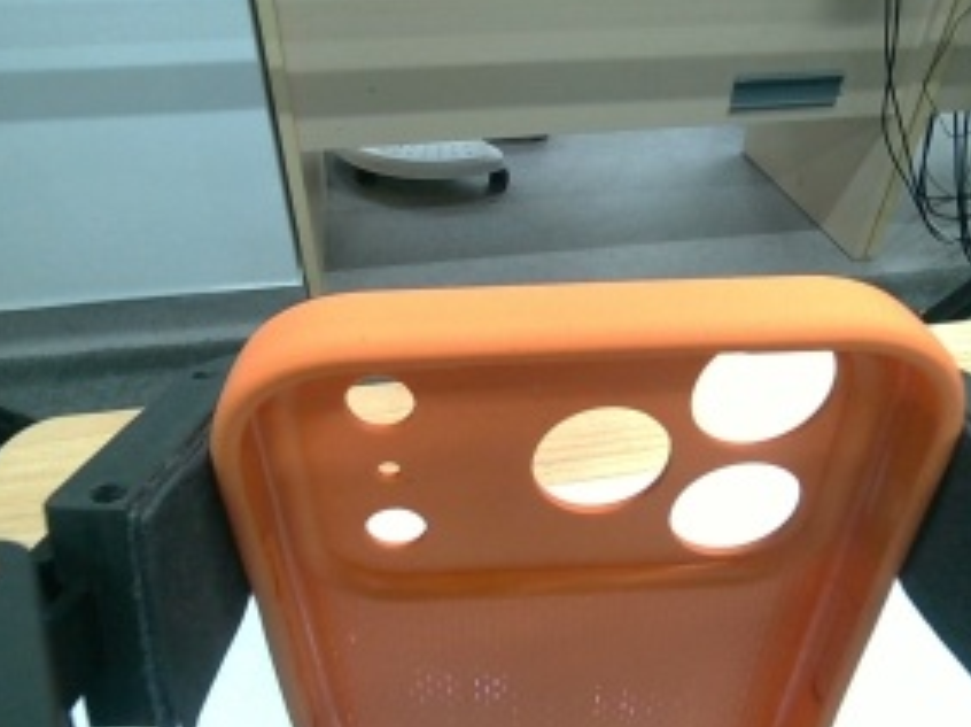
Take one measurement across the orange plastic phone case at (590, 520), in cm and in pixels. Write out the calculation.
Real size ≈ 7.4 cm
Edge pixels: (232, 520), (917, 520)
Size in pixels = 917 − 232 = 685 px
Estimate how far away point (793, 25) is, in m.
1.29
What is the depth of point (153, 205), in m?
1.28
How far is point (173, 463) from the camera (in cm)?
7.1
